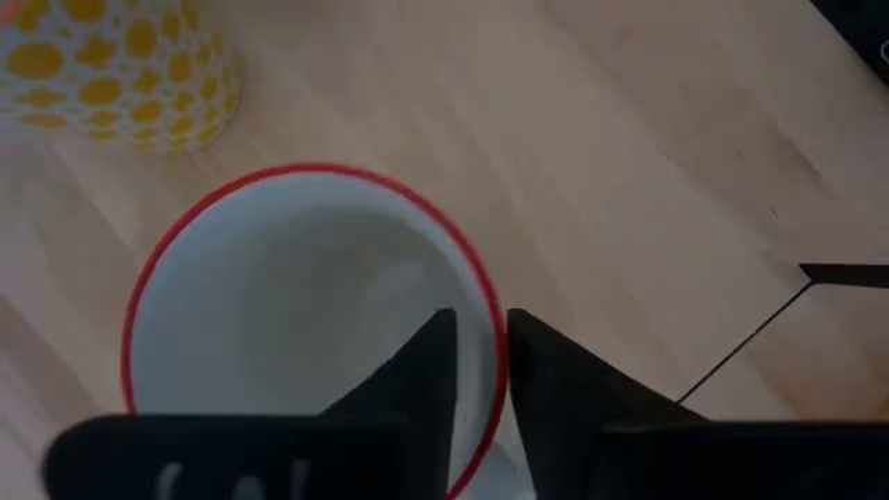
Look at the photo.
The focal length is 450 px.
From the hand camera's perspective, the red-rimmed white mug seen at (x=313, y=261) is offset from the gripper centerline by 0.007 m up.
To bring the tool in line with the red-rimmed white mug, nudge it left.
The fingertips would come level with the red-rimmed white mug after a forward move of 0.030 m.
